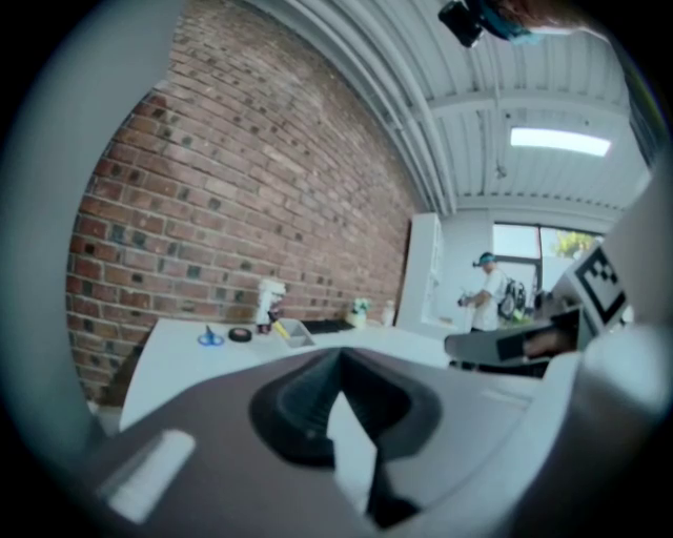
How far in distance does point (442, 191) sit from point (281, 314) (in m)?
2.87

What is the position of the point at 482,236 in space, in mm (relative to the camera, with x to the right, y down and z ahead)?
(2338, -529, 2009)

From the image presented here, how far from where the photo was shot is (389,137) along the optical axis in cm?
125.0

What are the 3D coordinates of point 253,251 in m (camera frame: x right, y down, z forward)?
(-0.307, -0.067, 0.546)

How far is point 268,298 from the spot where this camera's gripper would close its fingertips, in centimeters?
41.8

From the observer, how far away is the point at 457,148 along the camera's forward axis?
1413mm

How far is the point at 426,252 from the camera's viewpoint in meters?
1.47

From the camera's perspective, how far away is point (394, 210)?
1.39 m

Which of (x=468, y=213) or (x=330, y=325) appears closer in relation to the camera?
(x=330, y=325)

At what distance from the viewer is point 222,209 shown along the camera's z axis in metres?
0.44

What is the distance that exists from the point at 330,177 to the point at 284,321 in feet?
2.42

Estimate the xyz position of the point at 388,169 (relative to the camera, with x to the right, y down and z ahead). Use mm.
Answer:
(460, -898, 1248)

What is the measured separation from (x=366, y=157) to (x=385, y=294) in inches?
44.60

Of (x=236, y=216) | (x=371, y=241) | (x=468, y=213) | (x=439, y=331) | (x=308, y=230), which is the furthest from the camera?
(x=468, y=213)

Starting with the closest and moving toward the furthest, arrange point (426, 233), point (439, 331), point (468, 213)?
point (439, 331)
point (426, 233)
point (468, 213)

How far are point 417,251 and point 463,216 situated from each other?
1.68m

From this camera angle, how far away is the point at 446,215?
240.6 cm

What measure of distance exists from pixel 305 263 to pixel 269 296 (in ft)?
0.95

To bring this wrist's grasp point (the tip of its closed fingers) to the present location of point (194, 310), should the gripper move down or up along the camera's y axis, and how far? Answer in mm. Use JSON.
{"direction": "down", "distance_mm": 80}

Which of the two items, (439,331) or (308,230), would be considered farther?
(439,331)

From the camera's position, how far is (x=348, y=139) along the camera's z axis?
2.763 ft

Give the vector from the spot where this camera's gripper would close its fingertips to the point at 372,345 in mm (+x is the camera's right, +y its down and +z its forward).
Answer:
(140, 262, 506)

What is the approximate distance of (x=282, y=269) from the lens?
641mm

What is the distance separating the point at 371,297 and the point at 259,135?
1199mm

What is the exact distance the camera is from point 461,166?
5.443ft

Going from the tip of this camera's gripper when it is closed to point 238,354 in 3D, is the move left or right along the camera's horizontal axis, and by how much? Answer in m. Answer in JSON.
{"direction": "left", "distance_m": 0.255}

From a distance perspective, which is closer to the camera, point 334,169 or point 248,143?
point 248,143
